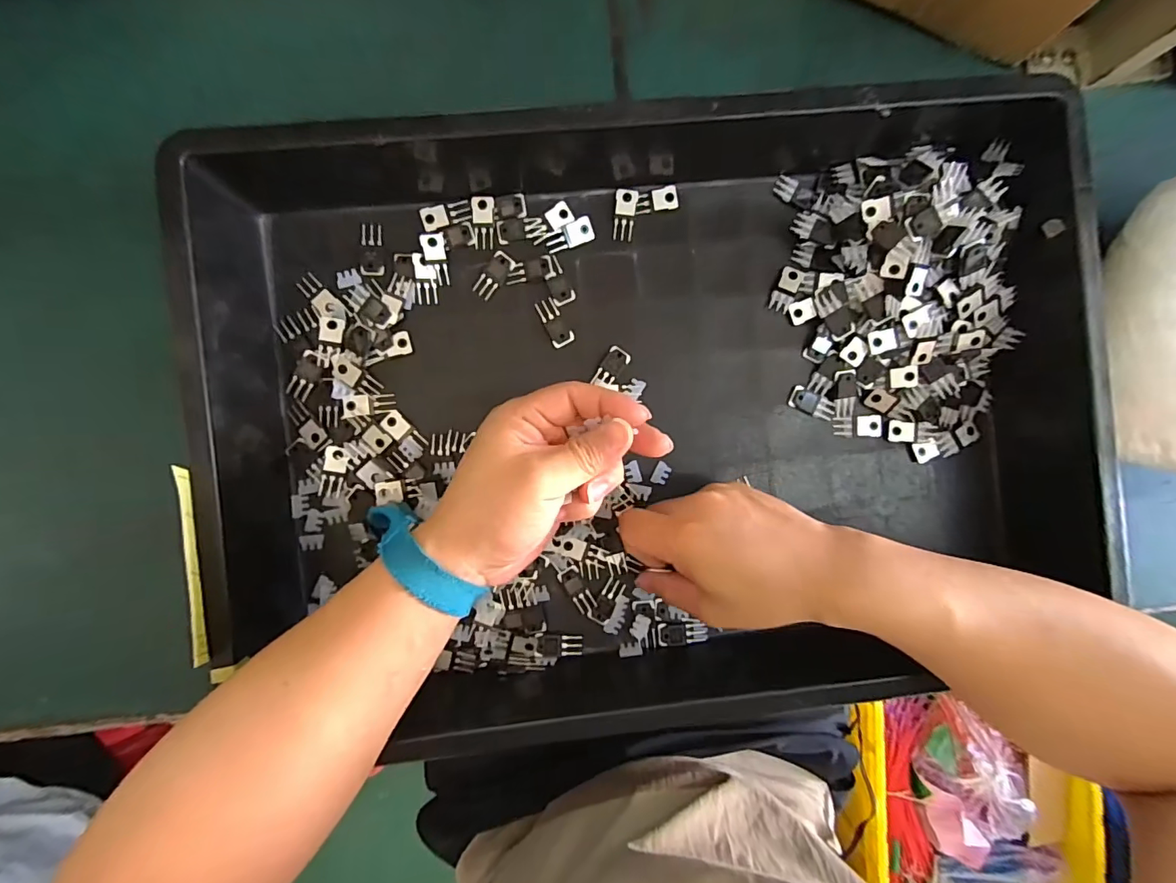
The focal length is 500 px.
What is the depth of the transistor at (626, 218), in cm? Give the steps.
Edges: (628, 188), (621, 241)
Physical size ≈ 3.8 cm
Size in pixels = √((628 - 621)² + (241 - 188)²) = 53 px
Distance = focal length · physical size / size in pixels = 500 · 3.8 / 53 = 35.8 cm
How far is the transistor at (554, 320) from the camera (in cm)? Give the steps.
Edges: (543, 299), (566, 346)
Physical size ≈ 3.7 cm
Size in pixels = √((566 - 543)² + (346 - 299)²) = 52 px
Distance = focal length · physical size / size in pixels = 500 · 3.7 / 52 = 35.6 cm
